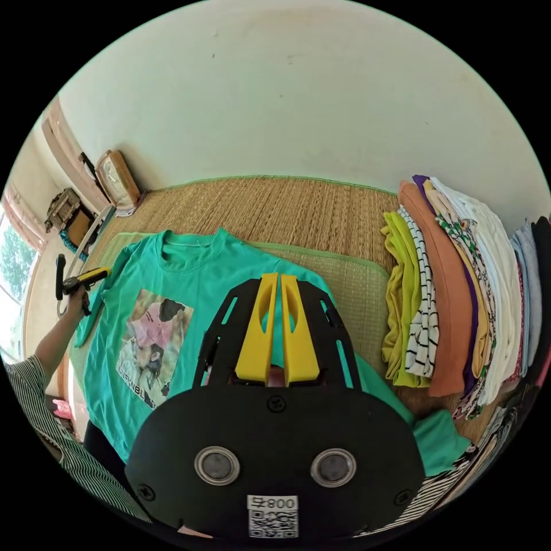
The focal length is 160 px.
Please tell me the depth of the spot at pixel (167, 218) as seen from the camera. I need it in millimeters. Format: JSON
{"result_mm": 437}
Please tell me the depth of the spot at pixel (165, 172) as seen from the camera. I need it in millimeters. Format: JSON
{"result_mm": 471}
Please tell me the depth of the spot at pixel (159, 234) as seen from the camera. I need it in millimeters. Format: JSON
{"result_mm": 373}
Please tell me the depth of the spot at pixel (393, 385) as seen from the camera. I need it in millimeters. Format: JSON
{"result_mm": 174}
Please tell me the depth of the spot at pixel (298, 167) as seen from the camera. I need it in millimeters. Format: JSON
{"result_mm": 370}
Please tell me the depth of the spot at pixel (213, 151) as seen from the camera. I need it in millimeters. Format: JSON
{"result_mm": 373}
